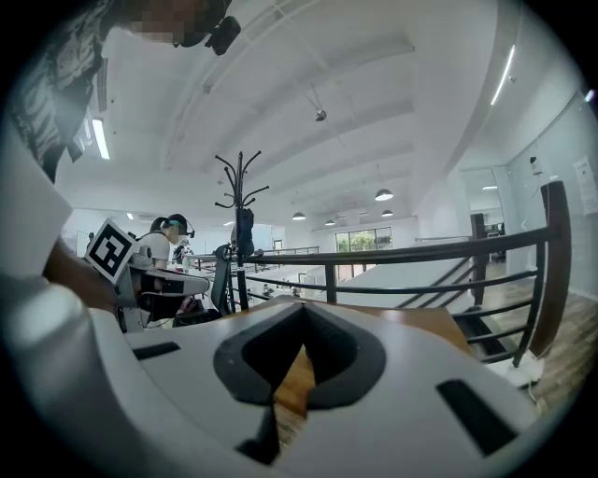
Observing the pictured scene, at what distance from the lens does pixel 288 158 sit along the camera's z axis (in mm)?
3941

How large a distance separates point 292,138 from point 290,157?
2.408 ft

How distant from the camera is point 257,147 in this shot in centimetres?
337.6

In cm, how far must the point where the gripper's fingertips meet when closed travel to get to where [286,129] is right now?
383.7

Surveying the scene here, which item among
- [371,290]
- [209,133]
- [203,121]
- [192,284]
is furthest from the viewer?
[209,133]

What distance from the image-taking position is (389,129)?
2.612 meters

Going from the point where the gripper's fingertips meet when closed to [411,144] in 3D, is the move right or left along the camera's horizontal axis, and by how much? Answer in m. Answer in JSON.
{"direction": "right", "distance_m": 3.095}

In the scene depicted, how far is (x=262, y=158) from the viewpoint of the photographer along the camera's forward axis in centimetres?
388.7

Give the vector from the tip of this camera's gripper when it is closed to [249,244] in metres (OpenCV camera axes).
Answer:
(-0.300, -0.005, 0.703)

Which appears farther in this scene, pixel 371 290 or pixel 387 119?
pixel 387 119

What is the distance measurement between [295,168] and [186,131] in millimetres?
3349

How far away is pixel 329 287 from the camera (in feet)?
2.999

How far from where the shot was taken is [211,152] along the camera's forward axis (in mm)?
3187

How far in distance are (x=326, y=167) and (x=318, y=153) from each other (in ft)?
2.519

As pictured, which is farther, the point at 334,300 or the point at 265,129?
the point at 265,129

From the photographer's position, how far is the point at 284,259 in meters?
1.151

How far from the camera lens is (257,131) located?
2834 millimetres

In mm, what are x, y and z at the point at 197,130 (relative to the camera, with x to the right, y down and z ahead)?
(-2348, -2422, 2322)

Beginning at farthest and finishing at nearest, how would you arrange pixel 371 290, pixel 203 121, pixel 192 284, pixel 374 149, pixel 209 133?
pixel 374 149 → pixel 209 133 → pixel 203 121 → pixel 371 290 → pixel 192 284

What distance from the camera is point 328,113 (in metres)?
2.444

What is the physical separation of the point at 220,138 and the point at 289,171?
244.4 cm

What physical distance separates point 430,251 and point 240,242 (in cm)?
104.8

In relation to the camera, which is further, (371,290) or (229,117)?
(229,117)

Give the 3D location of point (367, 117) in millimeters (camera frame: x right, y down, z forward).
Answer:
(1503, -2669, 2411)

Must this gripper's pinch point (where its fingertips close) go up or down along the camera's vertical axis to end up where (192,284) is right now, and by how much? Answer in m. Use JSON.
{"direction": "down", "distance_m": 0.024}

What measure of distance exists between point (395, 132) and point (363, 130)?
84.4 centimetres

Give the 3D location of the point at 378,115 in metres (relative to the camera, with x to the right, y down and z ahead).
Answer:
(1.737, -2.685, 2.300)
